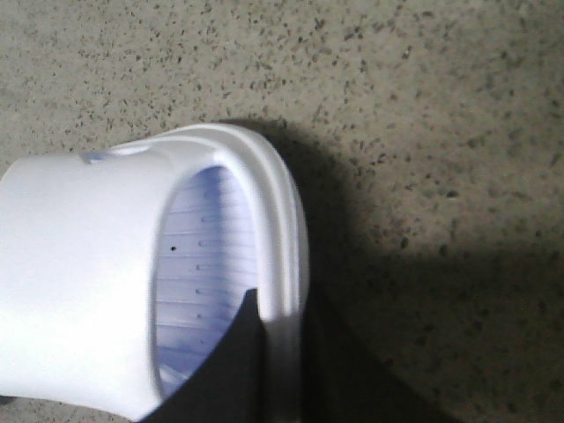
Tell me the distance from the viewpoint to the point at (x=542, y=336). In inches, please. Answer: 4
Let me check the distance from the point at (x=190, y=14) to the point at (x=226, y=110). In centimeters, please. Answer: 5
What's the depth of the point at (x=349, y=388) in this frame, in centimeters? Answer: 7
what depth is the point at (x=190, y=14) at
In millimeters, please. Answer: 184
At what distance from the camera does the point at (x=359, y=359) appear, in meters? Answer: 0.08
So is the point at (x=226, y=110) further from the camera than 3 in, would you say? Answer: yes
